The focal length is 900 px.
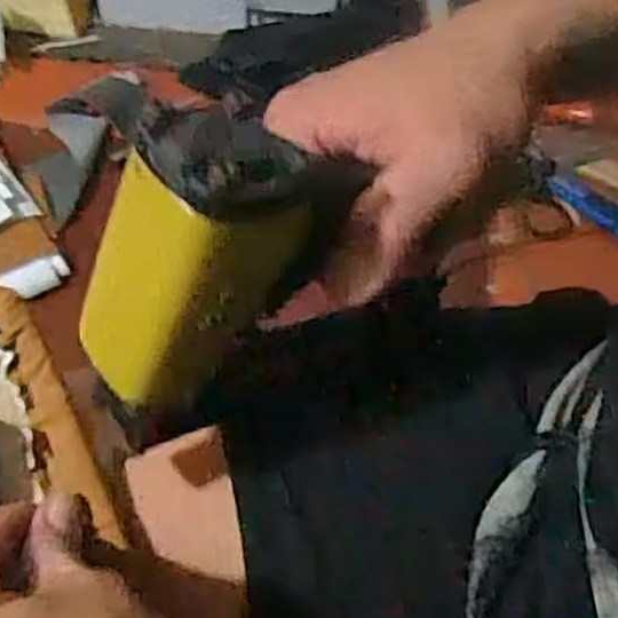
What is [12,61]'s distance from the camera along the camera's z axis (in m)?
1.045

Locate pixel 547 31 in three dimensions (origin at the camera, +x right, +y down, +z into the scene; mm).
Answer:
(85, -100, 328)

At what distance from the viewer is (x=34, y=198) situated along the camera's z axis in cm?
91.3

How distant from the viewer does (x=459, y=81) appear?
12.45 inches

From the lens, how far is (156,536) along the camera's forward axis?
376 mm

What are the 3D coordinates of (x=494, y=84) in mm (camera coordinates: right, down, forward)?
(63, -77, 311)

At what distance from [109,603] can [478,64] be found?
8.41 inches

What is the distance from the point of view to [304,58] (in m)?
1.068

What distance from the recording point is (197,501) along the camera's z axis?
14.81 inches

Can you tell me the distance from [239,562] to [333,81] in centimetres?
19.1

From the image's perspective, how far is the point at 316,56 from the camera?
107.0cm

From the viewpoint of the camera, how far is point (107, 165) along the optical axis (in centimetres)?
95.0

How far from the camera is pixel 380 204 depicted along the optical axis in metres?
0.292

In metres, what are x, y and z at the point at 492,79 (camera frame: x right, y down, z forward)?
(0.062, -0.079, 0.313)
